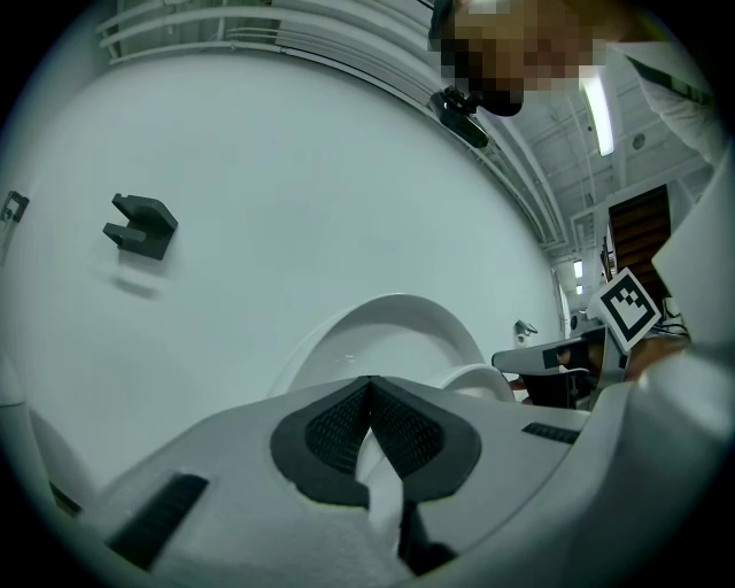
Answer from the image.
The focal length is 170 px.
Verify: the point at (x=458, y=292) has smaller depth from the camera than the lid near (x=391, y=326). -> no
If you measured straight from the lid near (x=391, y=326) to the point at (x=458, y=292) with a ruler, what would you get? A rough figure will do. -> 55 cm
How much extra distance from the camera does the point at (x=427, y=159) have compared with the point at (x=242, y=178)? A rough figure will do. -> 45 cm
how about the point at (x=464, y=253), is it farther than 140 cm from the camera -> no
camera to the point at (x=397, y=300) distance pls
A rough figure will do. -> 20 cm
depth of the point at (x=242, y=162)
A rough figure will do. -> 37 cm
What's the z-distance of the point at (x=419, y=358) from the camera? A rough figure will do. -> 22 cm
